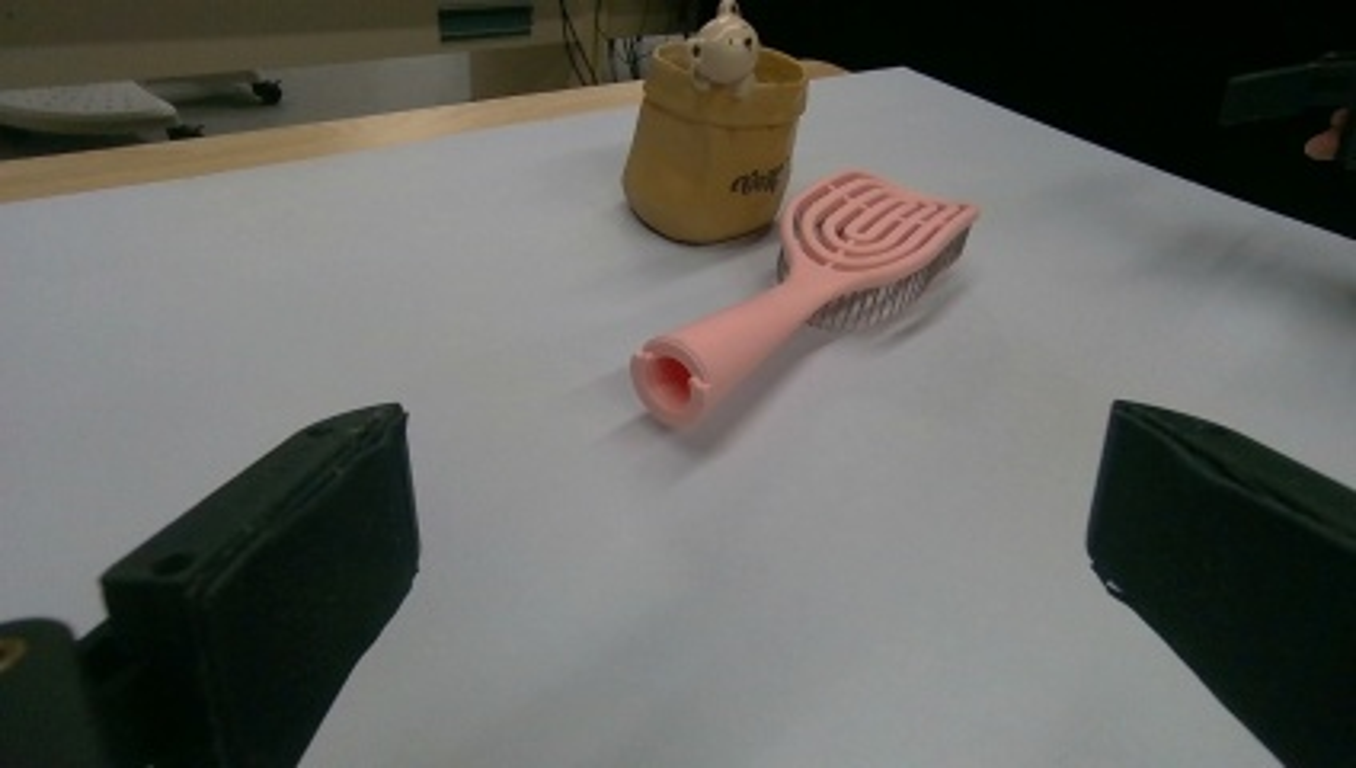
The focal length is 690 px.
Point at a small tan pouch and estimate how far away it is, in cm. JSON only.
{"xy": [714, 142], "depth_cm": 30.9}
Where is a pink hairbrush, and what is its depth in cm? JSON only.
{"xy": [874, 235], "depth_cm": 30.5}
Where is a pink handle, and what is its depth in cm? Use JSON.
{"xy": [695, 360], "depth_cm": 21.5}
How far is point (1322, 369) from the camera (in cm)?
33.3
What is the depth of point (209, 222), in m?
0.30
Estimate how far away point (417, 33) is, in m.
1.37
